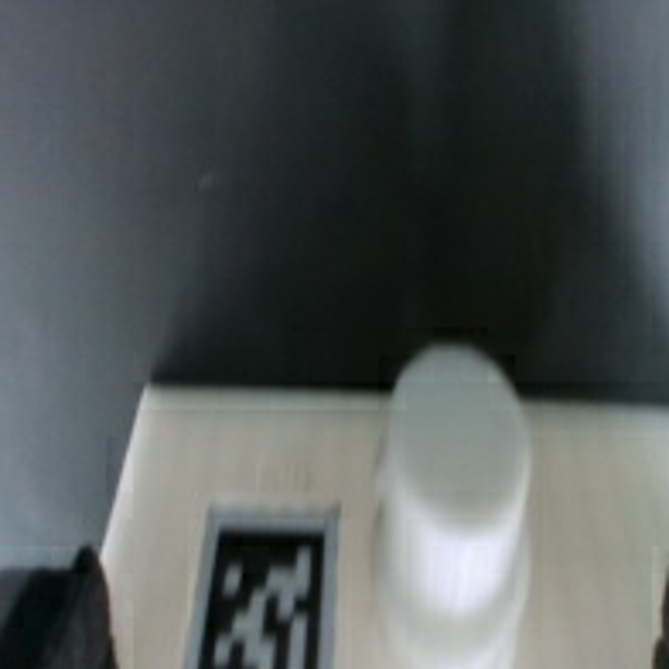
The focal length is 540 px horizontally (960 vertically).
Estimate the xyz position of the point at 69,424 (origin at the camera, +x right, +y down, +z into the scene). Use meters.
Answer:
(-0.059, 0.011, 0.125)

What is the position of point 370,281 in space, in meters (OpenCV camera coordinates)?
(0.007, -0.006, 0.105)

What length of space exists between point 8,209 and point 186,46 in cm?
4.1

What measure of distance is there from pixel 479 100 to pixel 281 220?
1.48 inches

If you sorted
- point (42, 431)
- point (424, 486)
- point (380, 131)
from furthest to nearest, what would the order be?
point (42, 431) → point (380, 131) → point (424, 486)

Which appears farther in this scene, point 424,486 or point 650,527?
point 650,527

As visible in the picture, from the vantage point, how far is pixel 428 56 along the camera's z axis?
0.287ft

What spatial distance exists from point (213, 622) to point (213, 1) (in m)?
0.059

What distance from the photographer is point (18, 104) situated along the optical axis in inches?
3.76

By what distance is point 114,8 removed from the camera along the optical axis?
88mm

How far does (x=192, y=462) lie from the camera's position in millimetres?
111

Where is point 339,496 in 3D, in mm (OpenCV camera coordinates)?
(1, 18, 105)

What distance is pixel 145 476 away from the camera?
4.34 inches

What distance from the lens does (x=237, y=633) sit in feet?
0.308

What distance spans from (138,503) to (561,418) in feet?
0.280

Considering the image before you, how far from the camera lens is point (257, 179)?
0.322 feet

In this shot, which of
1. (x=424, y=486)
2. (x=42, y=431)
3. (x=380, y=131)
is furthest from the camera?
(x=42, y=431)

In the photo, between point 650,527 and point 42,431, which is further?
point 42,431

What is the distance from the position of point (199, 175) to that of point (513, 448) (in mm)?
60

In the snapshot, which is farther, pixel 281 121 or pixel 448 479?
pixel 281 121

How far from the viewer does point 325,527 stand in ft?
0.334

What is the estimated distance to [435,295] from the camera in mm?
105

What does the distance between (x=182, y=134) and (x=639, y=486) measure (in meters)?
0.092
